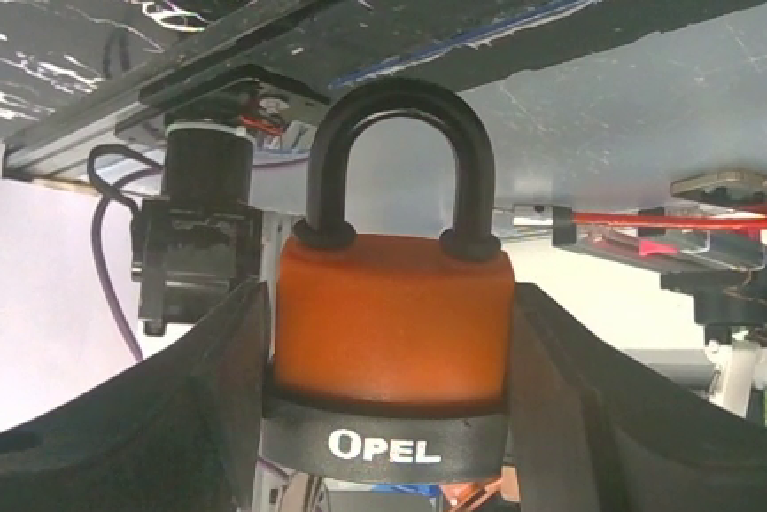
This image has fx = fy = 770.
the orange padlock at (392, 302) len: 72mm
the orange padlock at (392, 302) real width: 41mm
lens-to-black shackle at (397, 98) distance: 135mm
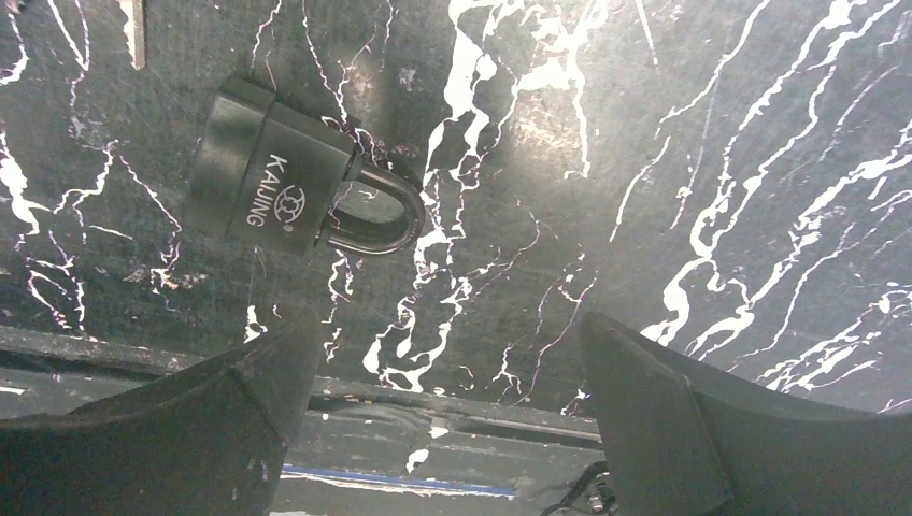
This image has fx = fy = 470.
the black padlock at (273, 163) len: 87mm
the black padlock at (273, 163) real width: 52mm
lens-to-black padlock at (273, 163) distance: 163mm
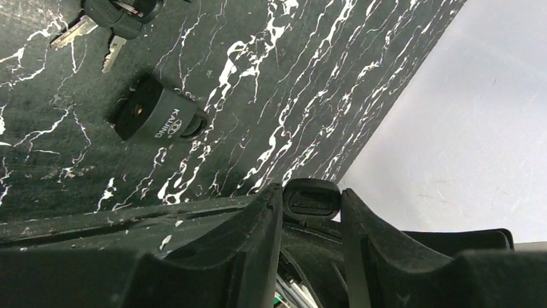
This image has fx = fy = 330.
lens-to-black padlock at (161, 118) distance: 277mm
